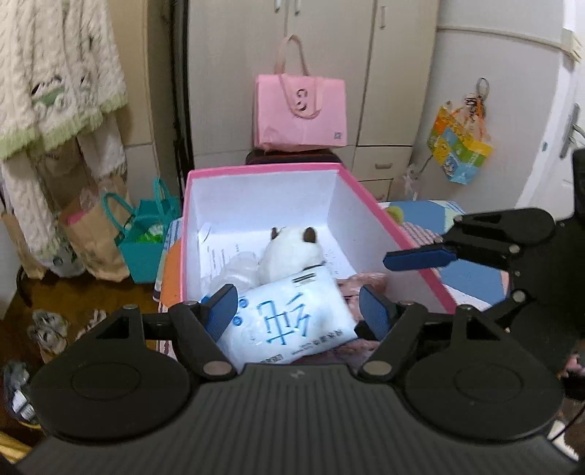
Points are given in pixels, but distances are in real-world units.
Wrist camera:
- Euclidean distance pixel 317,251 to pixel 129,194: 108 centimetres.
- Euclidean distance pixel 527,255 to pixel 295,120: 84 centimetres.
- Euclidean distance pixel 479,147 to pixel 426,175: 44 centimetres.
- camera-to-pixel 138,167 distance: 102 centimetres.
